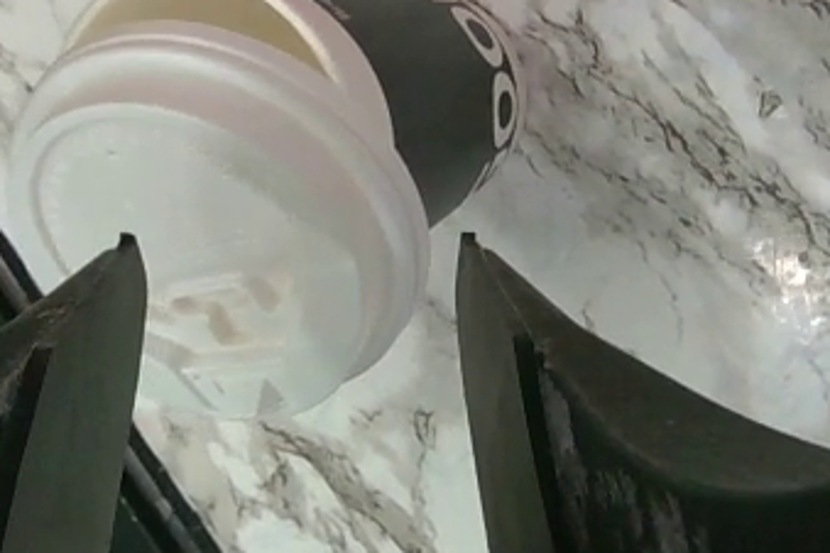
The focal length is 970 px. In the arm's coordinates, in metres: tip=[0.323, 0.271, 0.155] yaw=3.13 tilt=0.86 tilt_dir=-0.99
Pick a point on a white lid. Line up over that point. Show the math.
White lid: pixel (187, 138)
Going straight down, the gripper lands at: (398, 224)
Gap right in the image ≈ -0.031 m
Gap up in the image ≈ 0.017 m
Image right, in the arm's axes = (cos(yaw), sin(yaw)) = (cos(3.13), sin(3.13)) = (-1.000, 0.012)
Image up, in the arm's axes = (-sin(yaw), cos(yaw)) = (-0.012, -1.000)
Move = gap right · image right + gap up · image up = -0.031 · (-1.000, 0.012) + 0.017 · (-0.012, -1.000) = (0.031, -0.017) m
Target = tip + move = (0.323, 0.271) + (0.031, -0.017) = (0.354, 0.254) m
Length of the move = √(0.031² + (-0.017)²) = 0.035 m
Lined up already (within 0.02 m)? 0.035 ≥ 0.02, so no
